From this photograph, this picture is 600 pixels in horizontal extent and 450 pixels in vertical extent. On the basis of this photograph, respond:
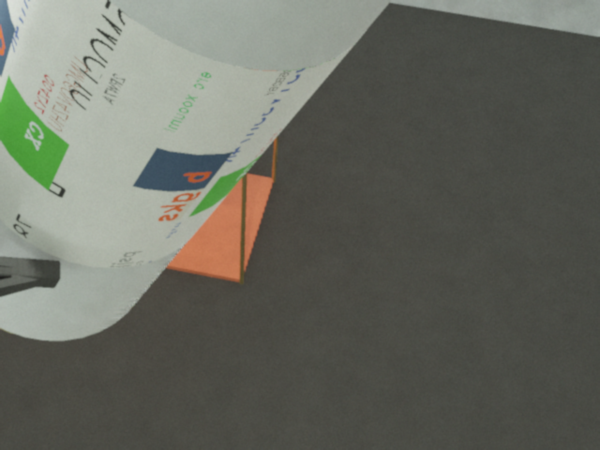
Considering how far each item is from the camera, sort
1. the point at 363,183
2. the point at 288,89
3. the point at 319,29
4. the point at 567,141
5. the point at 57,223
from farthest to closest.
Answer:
the point at 567,141 > the point at 363,183 > the point at 57,223 > the point at 288,89 > the point at 319,29

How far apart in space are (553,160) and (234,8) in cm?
188.2

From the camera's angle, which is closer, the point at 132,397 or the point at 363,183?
the point at 132,397

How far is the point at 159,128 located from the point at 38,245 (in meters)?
0.084

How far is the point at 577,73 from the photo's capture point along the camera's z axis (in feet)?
7.206

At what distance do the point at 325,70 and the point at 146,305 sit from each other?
1.405 metres

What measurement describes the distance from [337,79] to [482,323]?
0.810 metres

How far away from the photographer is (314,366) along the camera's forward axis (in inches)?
58.65

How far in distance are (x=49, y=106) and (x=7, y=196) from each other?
54 mm

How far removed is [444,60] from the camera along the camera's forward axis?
2195 millimetres

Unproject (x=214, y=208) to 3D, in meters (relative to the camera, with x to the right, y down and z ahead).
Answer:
(-0.028, -0.005, 0.267)

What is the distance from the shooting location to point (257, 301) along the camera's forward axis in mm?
1584

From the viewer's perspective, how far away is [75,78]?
194 millimetres

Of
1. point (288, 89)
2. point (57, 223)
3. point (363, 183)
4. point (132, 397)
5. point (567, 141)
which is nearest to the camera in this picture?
point (288, 89)

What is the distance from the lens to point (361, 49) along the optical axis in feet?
7.232

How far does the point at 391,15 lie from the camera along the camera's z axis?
2.332m

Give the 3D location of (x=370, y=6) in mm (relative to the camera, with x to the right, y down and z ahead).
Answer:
(15, -47, 176)

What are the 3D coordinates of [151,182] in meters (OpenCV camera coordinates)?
(-0.040, -0.012, 0.222)

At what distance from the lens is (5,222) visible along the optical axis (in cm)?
26.0

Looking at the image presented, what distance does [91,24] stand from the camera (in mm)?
179

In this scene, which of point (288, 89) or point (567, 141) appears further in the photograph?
point (567, 141)

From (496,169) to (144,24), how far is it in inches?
70.92
